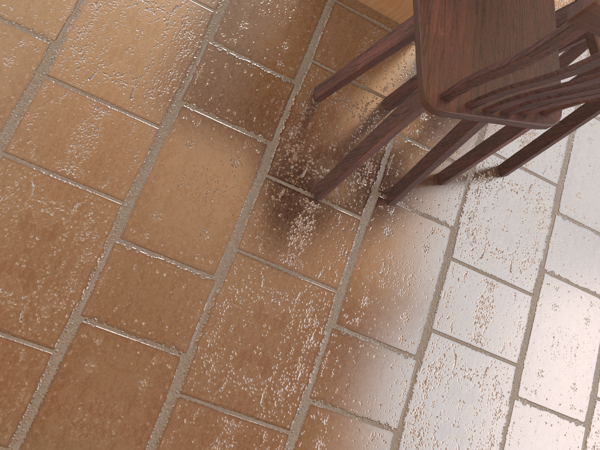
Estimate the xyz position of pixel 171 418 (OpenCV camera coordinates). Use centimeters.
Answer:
(-42, 63, 169)

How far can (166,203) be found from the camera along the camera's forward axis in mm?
1801

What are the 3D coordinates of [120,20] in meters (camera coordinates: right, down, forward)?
(-0.64, -0.73, 1.87)

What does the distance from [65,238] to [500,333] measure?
65.9 inches

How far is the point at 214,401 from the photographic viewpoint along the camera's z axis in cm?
173

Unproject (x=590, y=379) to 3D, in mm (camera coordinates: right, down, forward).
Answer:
(1225, 653, 2189)

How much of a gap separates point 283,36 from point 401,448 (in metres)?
1.63

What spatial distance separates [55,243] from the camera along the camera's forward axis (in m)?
1.68

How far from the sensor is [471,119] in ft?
3.97

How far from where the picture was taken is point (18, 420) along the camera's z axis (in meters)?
1.56

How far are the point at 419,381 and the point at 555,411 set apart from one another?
2.06 feet

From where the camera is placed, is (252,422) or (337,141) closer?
(252,422)

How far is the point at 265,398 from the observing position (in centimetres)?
179

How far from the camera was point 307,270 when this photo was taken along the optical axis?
1908mm

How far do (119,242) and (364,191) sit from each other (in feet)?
3.03

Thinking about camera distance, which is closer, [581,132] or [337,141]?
[337,141]

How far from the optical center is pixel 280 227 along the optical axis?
75.1 inches

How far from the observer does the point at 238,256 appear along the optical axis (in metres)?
1.84

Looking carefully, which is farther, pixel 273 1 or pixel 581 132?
pixel 581 132

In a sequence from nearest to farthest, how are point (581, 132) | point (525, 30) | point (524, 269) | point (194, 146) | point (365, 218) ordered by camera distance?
point (525, 30) < point (194, 146) < point (365, 218) < point (524, 269) < point (581, 132)

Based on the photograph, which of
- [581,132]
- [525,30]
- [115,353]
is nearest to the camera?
[525,30]

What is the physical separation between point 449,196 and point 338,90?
24.8 inches

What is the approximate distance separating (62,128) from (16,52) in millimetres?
297
